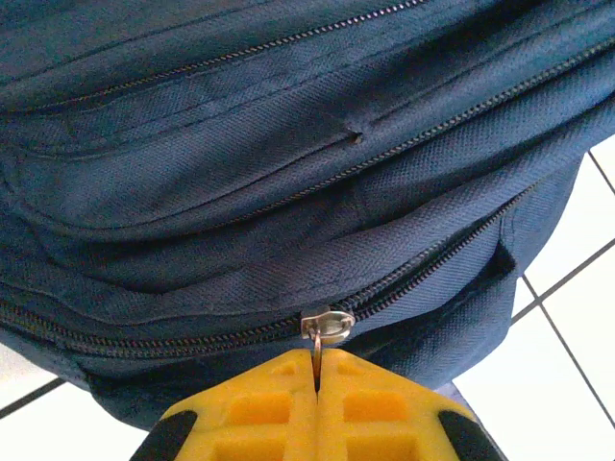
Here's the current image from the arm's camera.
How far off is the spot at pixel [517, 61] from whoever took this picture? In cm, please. 11.1 cm.
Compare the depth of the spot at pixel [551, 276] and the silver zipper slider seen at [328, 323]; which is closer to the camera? The silver zipper slider seen at [328, 323].
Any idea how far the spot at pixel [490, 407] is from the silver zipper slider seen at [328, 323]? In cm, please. 16.0 cm.
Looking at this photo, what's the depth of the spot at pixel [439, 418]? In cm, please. 6.2 cm.
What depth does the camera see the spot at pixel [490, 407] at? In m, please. 0.210 m.
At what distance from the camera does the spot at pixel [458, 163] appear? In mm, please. 114 mm.
